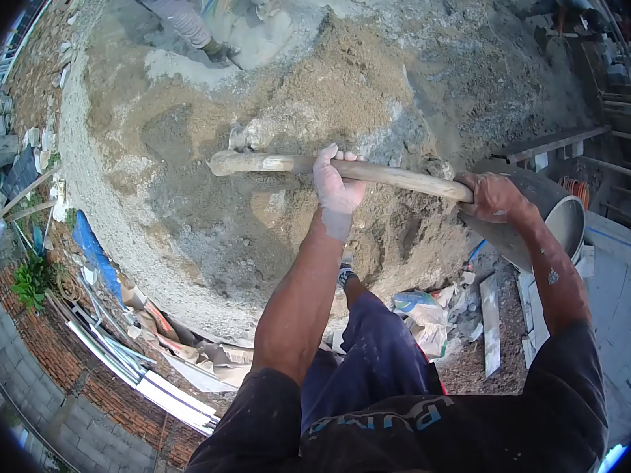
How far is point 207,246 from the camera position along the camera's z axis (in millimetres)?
890

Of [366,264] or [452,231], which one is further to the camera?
[452,231]

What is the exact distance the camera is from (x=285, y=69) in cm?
69.7

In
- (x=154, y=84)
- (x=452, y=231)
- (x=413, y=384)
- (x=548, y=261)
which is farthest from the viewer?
(x=452, y=231)

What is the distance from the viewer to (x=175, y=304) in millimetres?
1208

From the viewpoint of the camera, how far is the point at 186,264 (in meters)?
0.856

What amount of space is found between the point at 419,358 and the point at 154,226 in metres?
0.942

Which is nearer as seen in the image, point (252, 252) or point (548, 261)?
point (548, 261)

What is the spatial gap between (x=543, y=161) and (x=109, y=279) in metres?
3.563

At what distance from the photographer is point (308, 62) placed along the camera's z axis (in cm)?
65.9

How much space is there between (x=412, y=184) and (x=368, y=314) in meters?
0.397

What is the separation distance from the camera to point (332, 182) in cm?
37.2

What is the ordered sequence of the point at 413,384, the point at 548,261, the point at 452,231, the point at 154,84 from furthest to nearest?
the point at 452,231 > the point at 154,84 > the point at 413,384 > the point at 548,261

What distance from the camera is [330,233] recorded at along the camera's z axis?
35.8 cm

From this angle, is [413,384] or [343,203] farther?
[413,384]

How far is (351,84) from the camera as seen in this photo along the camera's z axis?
706 mm

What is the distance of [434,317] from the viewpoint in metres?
1.374

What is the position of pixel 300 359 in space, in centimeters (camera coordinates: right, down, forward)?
(-2.0, 15.9, 28.5)

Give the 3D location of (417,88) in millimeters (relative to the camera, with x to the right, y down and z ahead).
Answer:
(550, -808, 1056)

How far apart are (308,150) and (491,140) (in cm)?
130.5

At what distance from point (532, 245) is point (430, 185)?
0.194 metres

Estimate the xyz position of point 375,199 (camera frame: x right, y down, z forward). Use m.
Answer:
(0.228, -0.142, 0.896)

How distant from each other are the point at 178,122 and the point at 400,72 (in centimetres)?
84.3
